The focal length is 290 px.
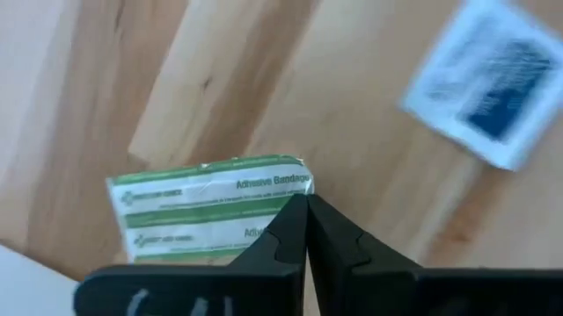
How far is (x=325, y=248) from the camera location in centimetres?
7.6

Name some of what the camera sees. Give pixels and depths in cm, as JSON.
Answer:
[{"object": "pale green adhesive bandage strip", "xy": [207, 206], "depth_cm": 11.3}]

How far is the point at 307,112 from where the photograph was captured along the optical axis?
11.6 cm

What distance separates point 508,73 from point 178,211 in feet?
0.471

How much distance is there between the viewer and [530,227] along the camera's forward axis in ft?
0.406

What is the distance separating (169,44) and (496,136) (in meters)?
0.138

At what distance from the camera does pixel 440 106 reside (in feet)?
0.378

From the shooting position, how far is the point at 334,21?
0.360 ft

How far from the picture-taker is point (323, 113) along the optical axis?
4.55 inches

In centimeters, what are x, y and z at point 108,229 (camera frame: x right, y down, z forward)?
(-7.7, 3.0, 12.4)

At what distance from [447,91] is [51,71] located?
159 millimetres

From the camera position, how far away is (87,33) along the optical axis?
0.361 ft

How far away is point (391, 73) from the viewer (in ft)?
0.371

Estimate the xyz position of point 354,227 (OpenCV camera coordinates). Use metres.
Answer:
(0.019, 0.018, 0.077)

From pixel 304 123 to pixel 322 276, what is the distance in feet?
0.198
